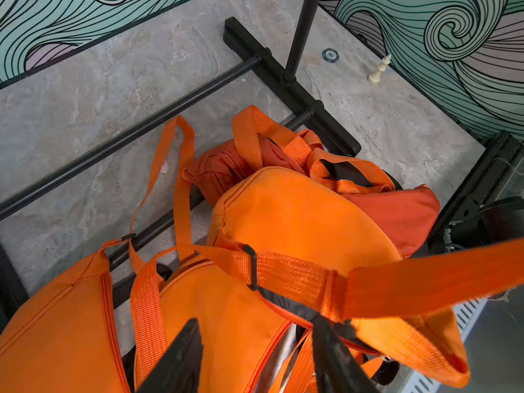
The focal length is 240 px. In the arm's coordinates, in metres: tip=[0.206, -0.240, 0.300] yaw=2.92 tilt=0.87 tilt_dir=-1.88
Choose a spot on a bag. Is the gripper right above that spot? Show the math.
Bag: pixel (221, 327)
Where the gripper would land: (237, 306)
Gap right in the image: about -0.020 m
Gap up in the image: about -0.021 m
Image right, in the arm's axes = (cos(yaw), sin(yaw)) = (cos(2.92), sin(2.92)) = (-0.976, 0.220)
Image up, in the arm's axes = (-sin(yaw), cos(yaw)) = (-0.220, -0.976)
Move = gap right * image right + gap up * image up = -0.020 * (-0.976, 0.220) + (-0.021) * (-0.220, -0.976) = (0.024, 0.016) m
Goal = tip + move = (0.206, -0.240) + (0.024, 0.016) = (0.230, -0.224) m
Length of the move = sqrt(0.024^2 + 0.016^2) = 0.029 m
Lined up (within 0.02 m)? 0.029 >= 0.02, so no
